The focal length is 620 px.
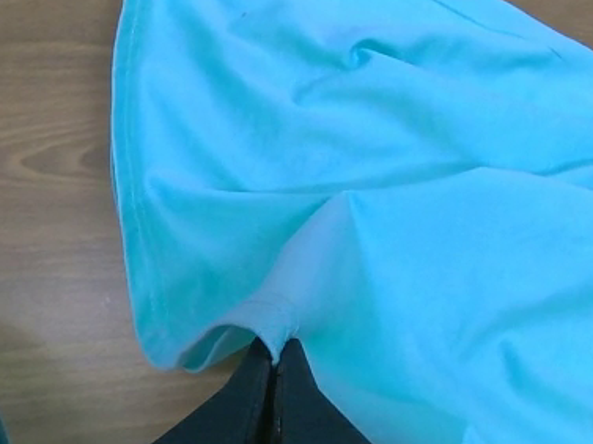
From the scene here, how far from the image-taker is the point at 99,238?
30.0 cm

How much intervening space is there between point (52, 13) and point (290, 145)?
136mm

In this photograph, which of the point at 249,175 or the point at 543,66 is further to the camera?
the point at 543,66

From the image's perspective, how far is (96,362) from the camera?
0.289 meters

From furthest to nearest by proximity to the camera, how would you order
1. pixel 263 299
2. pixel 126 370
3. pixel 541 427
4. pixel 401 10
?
pixel 401 10 > pixel 541 427 > pixel 126 370 > pixel 263 299

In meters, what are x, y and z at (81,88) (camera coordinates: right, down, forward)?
(-0.107, -0.066, 0.313)

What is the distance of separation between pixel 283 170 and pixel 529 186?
129mm

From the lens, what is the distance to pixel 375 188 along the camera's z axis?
31.9cm

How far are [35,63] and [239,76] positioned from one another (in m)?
0.101

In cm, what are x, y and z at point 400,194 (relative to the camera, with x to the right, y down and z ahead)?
(5.3, -1.4, 31.5)

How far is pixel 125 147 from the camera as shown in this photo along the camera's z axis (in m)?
0.304

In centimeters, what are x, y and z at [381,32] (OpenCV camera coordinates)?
(4.5, -10.0, 33.5)

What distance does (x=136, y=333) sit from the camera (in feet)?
0.961

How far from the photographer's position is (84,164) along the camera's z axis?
306 mm

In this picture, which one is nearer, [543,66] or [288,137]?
[288,137]

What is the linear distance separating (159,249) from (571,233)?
21.4 centimetres

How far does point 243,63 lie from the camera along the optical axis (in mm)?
323

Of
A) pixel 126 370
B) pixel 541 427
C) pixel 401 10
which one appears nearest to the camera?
pixel 126 370

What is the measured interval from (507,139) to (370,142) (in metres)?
0.077

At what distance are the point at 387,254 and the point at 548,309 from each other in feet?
0.303

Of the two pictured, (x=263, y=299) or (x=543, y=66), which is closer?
(x=263, y=299)

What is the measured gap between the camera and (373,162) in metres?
0.328

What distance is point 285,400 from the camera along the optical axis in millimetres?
99
